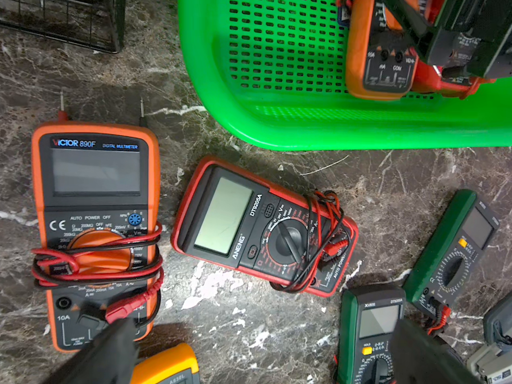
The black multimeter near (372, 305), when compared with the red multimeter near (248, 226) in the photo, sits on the right.
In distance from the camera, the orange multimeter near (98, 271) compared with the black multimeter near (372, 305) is closer.
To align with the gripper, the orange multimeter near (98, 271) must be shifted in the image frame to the right.
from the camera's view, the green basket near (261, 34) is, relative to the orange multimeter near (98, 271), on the right.
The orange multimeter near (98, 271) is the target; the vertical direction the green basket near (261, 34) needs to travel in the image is down.
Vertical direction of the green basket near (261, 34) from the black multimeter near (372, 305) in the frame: up
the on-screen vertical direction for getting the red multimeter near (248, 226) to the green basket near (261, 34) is up
